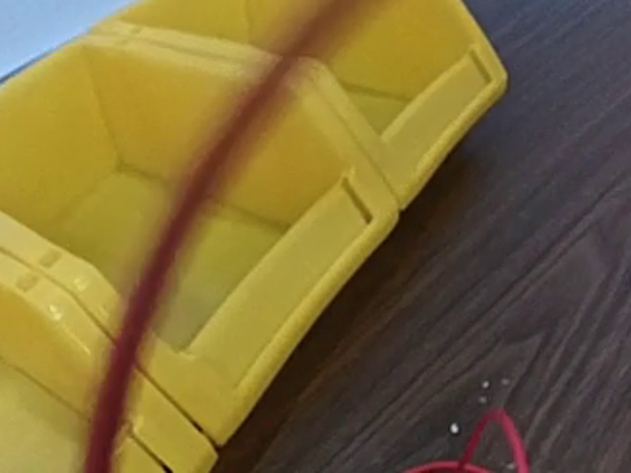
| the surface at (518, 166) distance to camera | 32 cm. |
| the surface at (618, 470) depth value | 19 cm. |
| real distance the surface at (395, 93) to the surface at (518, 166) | 9 cm. |
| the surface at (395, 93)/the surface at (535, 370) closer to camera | The surface at (535, 370). |
